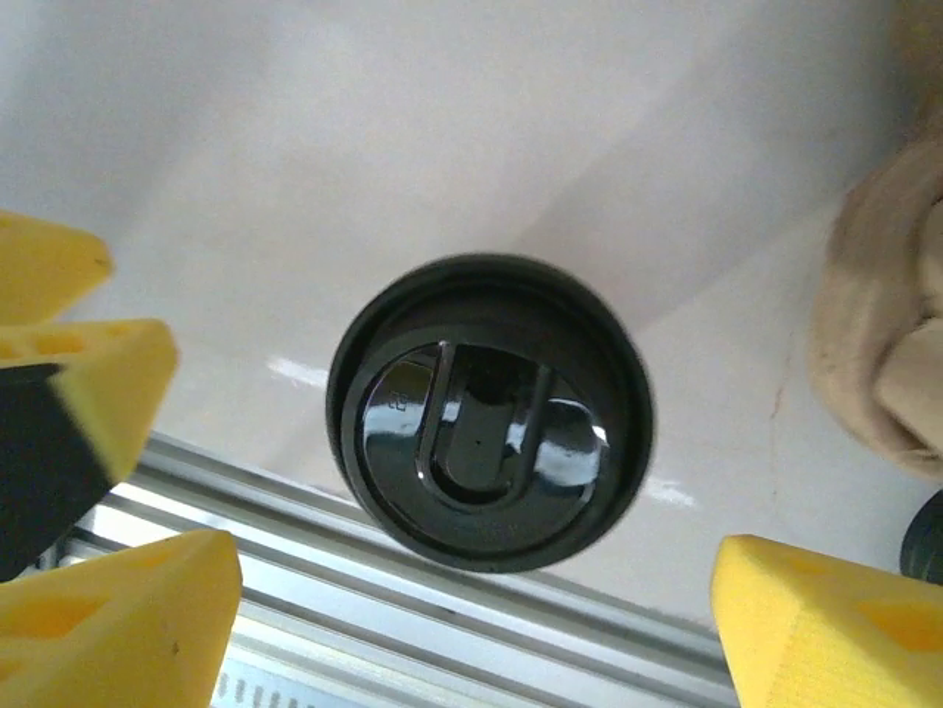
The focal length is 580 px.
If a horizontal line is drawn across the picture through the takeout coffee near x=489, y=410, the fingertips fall below it.
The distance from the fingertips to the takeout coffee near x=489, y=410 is 2 in.
